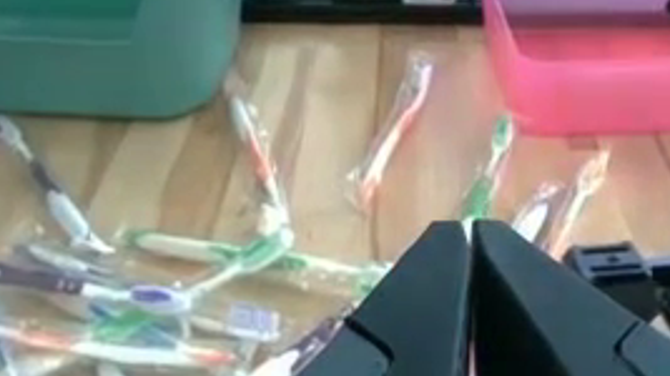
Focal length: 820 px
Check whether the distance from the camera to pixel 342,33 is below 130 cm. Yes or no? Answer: yes
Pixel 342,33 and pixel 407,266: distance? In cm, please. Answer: 66.4 cm
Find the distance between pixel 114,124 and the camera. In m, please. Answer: 0.625 m
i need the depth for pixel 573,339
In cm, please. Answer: 7.2 cm
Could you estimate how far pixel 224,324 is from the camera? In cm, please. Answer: 45.3 cm
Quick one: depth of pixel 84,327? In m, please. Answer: 0.454 m
